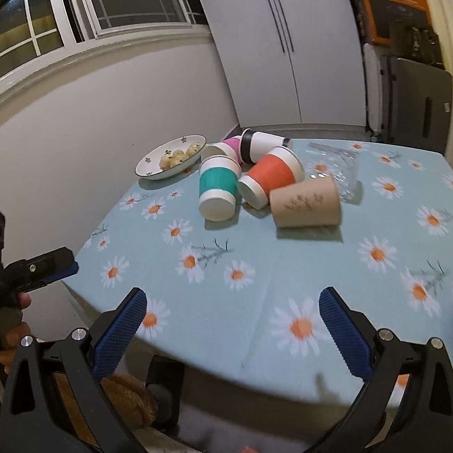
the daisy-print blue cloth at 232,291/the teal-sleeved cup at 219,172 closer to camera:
The daisy-print blue cloth.
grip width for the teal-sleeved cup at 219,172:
5.8 centimetres.
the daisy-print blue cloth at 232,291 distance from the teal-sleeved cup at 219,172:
18.1 centimetres.
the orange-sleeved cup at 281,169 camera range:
30.2 centimetres.
